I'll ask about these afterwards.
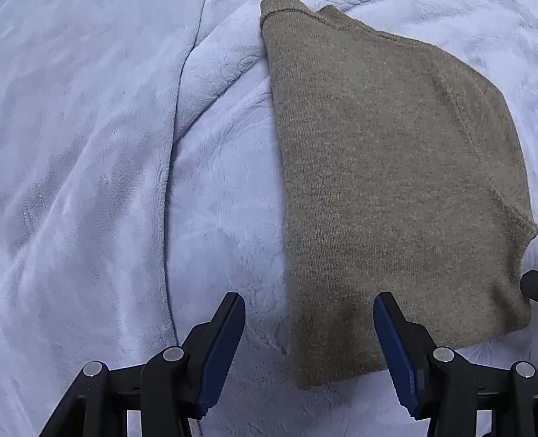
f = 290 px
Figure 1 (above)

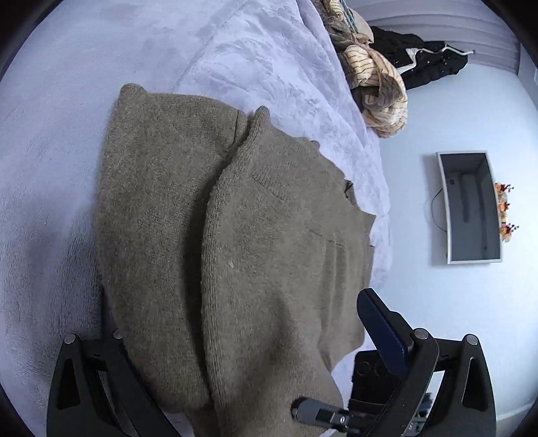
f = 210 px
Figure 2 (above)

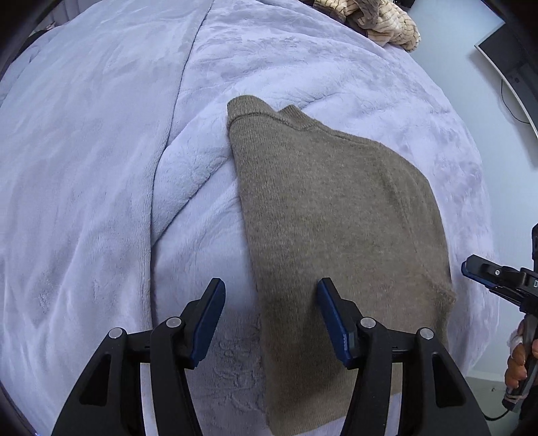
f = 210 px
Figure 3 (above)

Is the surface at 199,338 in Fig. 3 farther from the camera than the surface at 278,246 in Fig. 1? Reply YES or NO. NO
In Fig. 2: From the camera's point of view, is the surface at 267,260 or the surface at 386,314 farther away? The surface at 267,260
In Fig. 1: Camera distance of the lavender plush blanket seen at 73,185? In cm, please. 17.8 centimeters
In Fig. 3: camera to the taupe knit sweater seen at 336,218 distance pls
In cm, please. 13.7 centimeters
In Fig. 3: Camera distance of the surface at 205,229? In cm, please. 14.6 centimeters
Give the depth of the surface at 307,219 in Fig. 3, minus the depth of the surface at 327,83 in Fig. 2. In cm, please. -17.3 centimeters
